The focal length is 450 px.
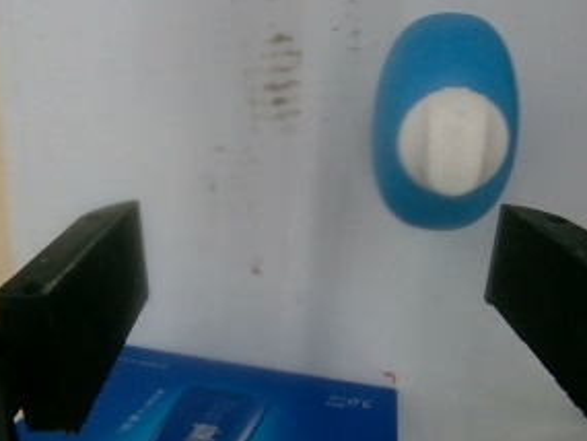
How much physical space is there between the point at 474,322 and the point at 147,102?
307mm

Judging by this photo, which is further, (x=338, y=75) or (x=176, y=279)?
(x=176, y=279)

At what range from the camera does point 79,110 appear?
371 millimetres

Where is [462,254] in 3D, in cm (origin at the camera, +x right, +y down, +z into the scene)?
(12.2, 2.5, 33.1)

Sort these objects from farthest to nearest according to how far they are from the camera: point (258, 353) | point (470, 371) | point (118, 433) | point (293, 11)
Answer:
point (258, 353)
point (470, 371)
point (293, 11)
point (118, 433)

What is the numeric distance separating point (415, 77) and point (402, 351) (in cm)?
25.1

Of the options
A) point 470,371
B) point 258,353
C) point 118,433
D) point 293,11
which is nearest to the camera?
point 118,433

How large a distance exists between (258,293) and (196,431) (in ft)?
0.38

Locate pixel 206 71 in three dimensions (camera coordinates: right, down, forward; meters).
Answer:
(-0.068, -0.116, 0.343)

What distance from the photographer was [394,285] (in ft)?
1.13

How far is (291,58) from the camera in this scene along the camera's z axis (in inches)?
12.94

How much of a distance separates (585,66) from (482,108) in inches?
8.42

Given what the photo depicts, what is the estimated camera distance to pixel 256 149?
1.138 ft

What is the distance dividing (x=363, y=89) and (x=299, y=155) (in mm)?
67

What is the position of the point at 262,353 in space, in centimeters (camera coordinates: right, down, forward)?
(-2.6, 11.2, 37.8)

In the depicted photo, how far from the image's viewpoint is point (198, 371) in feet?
1.20

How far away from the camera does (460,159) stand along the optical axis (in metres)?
0.14

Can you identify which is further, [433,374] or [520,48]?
[433,374]

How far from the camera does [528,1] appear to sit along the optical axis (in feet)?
0.96

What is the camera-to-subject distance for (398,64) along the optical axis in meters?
0.17

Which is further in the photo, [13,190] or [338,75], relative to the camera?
[13,190]

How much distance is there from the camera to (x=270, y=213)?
35.4 centimetres

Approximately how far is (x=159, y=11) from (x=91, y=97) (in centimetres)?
9.3
